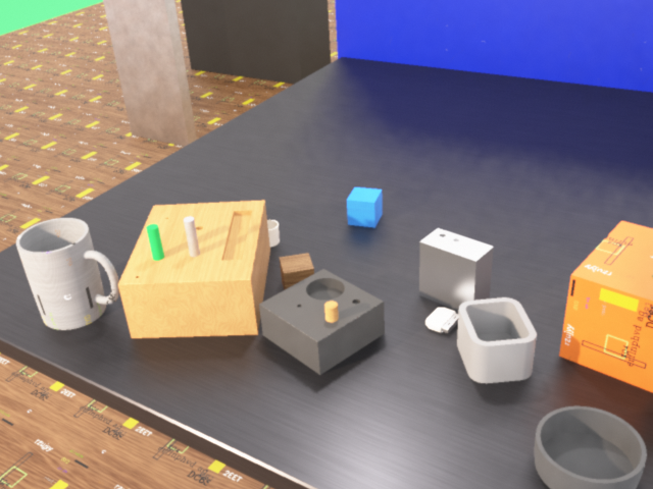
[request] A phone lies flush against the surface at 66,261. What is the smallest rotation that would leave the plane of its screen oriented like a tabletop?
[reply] 90 deg
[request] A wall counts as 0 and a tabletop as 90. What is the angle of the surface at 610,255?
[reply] 90 deg
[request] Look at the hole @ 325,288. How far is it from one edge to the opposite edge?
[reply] 4.5 centimeters
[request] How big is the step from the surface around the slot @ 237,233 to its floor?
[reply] 0.7 centimeters
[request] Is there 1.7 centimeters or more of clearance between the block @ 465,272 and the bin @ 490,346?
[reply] yes
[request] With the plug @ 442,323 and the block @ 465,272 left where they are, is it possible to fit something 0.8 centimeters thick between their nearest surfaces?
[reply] yes
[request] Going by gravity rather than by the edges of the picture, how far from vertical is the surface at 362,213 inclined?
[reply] 0 deg
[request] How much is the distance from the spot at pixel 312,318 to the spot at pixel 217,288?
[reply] 11.5 centimeters
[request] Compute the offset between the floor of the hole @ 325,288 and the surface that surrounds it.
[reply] 1.4 centimeters
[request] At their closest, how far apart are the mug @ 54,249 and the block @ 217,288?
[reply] 1.3 centimeters
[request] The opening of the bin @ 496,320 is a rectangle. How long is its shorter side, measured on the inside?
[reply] 5.3 centimeters
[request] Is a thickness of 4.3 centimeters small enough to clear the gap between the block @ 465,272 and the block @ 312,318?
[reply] yes
